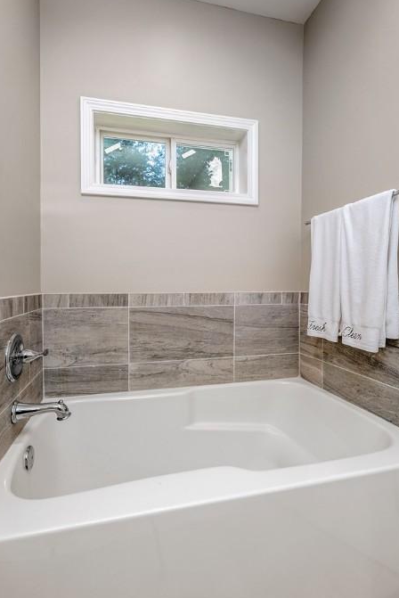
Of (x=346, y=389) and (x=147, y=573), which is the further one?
(x=346, y=389)

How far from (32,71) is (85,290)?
107cm

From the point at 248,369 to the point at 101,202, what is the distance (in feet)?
4.27

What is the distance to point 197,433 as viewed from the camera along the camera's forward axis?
167 cm

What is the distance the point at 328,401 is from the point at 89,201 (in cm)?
165

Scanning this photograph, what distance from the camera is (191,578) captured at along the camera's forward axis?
0.81 m

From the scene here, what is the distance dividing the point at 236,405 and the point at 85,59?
209 cm

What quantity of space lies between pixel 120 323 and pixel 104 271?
297 mm

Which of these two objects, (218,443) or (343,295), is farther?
(218,443)

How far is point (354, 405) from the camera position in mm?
1506

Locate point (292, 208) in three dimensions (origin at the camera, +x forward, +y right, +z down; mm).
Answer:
(1941, 598, -589)

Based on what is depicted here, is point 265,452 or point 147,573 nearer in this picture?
point 147,573

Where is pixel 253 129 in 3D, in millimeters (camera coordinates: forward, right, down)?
(1814, 327, -1036)

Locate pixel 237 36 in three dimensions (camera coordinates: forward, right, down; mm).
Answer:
(1774, 227, -1587)

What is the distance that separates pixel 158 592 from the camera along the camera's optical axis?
2.58ft

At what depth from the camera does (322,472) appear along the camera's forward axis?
0.96 metres

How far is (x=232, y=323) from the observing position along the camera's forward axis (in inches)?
72.3

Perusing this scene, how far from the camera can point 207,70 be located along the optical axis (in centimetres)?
172

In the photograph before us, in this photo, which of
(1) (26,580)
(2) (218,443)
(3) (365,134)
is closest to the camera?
(1) (26,580)

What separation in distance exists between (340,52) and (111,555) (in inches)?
91.1

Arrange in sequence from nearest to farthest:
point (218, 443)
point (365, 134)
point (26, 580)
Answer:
point (26, 580), point (365, 134), point (218, 443)

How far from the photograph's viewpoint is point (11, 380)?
1074 mm

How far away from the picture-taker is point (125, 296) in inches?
65.2
